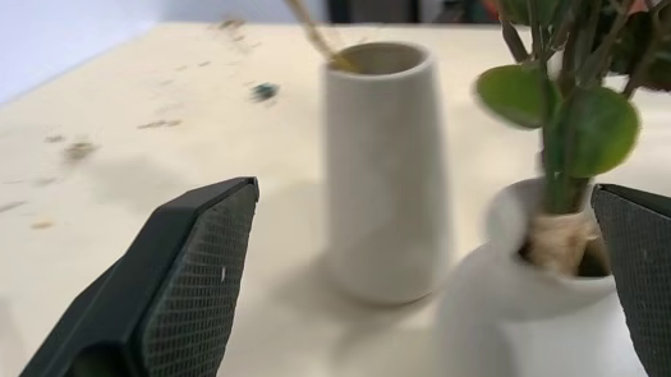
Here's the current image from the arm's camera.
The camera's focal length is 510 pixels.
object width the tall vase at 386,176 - 6.6 centimetres
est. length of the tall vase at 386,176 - 15.0 centimetres
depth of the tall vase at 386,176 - 26.6 centimetres
